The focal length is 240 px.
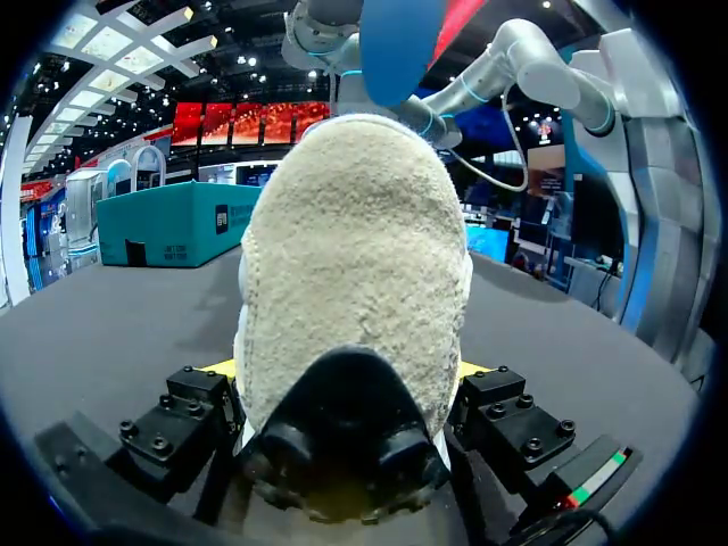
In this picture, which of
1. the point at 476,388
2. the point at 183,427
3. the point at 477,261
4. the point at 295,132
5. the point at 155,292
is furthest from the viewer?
the point at 295,132

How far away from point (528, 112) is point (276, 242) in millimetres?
5379

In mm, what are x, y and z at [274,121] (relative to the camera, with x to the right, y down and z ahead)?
(-1782, -3292, 4272)

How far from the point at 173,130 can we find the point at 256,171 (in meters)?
2.577

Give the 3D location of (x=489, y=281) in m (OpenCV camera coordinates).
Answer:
(0.210, 0.014, 0.339)

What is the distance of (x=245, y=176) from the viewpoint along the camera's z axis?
4.608 meters

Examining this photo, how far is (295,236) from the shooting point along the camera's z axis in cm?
5.7

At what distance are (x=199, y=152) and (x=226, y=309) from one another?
5871mm

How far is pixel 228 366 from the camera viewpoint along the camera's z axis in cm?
8.3

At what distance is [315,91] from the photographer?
4159mm

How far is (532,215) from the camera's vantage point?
10.556 ft

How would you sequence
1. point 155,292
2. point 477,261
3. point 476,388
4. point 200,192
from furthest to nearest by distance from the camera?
point 477,261 → point 200,192 → point 155,292 → point 476,388

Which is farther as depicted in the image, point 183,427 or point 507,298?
point 507,298

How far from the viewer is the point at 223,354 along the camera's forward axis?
0.481 feet

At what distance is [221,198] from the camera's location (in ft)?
1.291

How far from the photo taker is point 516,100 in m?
2.772

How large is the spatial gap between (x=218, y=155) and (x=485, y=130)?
16.795ft

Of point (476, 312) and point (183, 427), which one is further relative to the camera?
point (476, 312)

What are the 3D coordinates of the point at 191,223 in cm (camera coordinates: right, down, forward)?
(-25.9, -7.7, 30.9)

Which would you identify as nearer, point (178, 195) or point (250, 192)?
point (178, 195)

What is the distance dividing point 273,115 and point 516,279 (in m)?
5.581

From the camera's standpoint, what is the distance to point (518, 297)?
0.898 ft

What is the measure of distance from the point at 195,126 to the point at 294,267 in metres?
6.222
